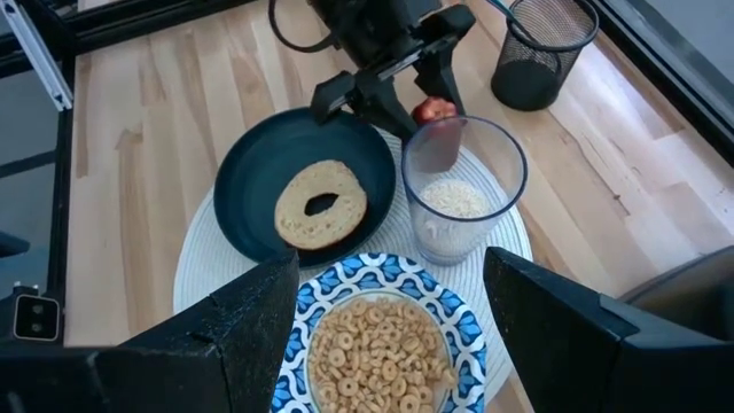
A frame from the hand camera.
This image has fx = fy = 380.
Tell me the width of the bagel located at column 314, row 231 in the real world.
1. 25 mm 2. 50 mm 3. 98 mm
3
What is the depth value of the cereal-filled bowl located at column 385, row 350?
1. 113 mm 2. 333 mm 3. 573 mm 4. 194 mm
2
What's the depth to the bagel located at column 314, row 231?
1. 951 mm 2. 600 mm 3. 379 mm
3
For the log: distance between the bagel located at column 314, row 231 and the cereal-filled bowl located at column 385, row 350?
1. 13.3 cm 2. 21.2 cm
1
